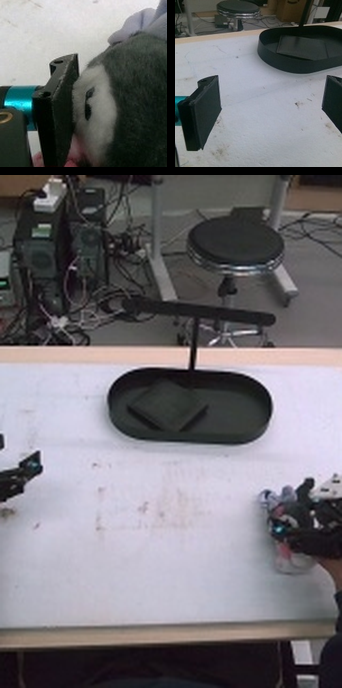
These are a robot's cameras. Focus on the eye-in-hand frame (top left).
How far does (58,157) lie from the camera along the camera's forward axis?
85 mm

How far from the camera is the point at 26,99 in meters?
0.088

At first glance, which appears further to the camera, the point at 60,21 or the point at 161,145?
the point at 60,21

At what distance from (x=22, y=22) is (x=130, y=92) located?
0.120 metres

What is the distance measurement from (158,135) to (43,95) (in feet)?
0.132

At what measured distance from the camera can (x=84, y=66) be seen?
0.154 m

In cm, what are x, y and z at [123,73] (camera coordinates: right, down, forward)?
(1.4, -0.4, 8.5)

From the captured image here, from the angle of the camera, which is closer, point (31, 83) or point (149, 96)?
point (149, 96)

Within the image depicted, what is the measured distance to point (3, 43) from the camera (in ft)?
0.562

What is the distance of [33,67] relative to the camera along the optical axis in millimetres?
159

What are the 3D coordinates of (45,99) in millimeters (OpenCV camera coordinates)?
(-11, 5, 79)

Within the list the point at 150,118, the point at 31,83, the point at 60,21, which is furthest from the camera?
the point at 60,21

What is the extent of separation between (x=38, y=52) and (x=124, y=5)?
7.0 cm

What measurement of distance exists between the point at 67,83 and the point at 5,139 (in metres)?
0.035

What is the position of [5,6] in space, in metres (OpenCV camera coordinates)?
(-0.056, -0.056, 0.187)

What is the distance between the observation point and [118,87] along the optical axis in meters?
0.085

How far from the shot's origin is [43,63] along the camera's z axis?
0.160 metres

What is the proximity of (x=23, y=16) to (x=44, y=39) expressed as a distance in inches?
1.06

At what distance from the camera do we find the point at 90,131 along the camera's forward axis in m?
0.089

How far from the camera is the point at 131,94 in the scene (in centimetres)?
8.1

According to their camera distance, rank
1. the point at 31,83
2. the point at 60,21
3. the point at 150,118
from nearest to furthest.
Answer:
the point at 150,118 < the point at 31,83 < the point at 60,21

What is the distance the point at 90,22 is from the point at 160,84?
0.340 feet
